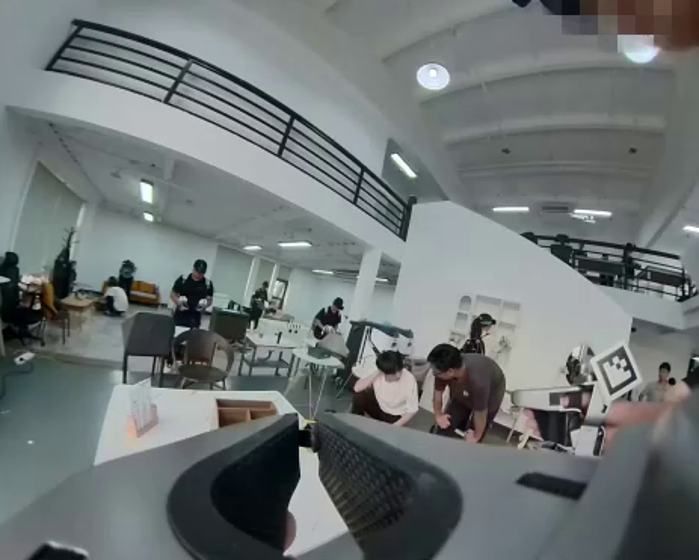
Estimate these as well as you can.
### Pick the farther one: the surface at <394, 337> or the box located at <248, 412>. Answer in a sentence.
My answer is the surface at <394, 337>.

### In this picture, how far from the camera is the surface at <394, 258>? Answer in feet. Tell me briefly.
Depth: 15.1 ft.

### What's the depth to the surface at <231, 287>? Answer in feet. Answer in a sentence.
The surface at <231, 287> sits about 17.6 ft away.

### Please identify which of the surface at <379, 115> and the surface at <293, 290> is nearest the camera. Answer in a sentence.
The closer one is the surface at <379, 115>.

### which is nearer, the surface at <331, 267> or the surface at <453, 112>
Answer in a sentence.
The closer one is the surface at <453, 112>.

